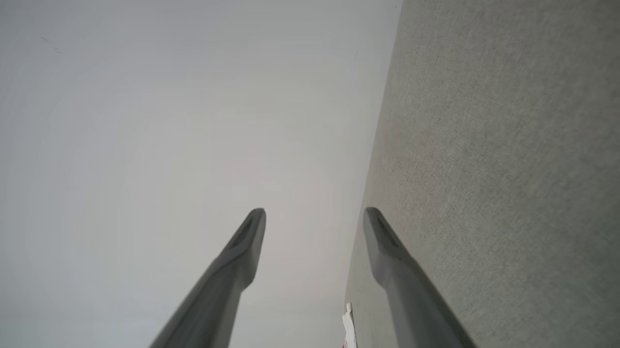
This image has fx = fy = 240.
- estimated depth of point (162, 209): 59.1 cm
- point (139, 159) → point (503, 226) length: 63.2 cm
- more remote of point (55, 278) and point (503, 226): point (55, 278)
